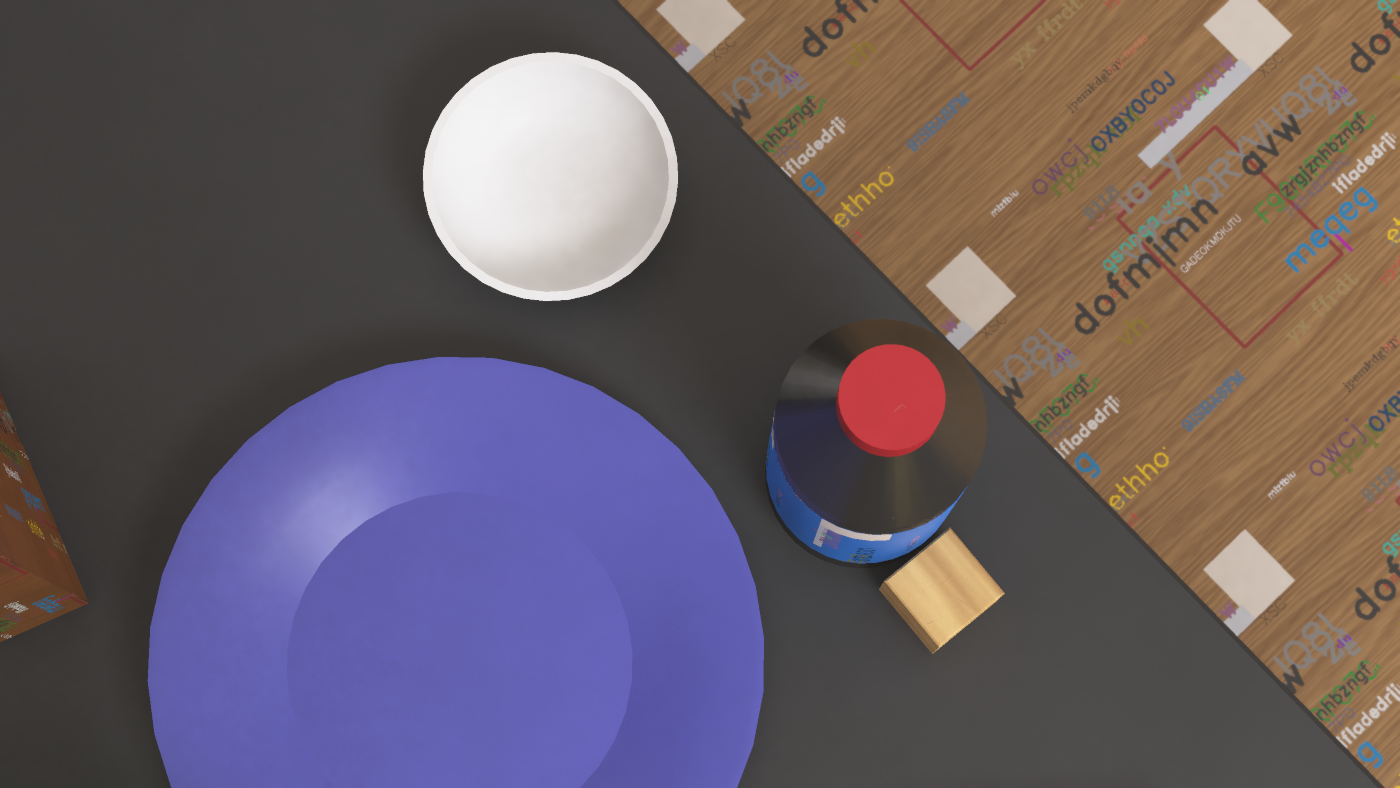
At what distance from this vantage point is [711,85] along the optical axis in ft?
6.334

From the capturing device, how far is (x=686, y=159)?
1030 millimetres

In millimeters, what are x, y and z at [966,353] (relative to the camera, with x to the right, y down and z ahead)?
(164, -25, 1904)

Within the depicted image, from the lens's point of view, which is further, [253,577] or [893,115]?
[893,115]

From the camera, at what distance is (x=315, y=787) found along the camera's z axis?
3.245 feet

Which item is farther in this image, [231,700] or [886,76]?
[886,76]

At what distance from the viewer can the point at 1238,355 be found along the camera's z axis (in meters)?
1.905

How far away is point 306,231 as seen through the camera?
102.5 cm

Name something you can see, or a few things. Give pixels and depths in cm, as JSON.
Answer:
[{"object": "bowl", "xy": [550, 176], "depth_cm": 102.5}]

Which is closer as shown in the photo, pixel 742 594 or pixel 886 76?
pixel 742 594

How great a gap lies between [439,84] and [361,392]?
111 millimetres

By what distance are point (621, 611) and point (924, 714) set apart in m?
0.104

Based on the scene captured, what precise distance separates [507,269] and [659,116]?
0.232 ft

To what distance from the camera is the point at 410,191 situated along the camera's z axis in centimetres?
102.8

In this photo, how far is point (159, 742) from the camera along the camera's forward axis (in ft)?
3.208

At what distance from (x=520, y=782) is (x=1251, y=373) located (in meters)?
1.003

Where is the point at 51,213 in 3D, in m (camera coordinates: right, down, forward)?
(-0.215, -0.060, 1.026)

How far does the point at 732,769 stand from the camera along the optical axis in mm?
978
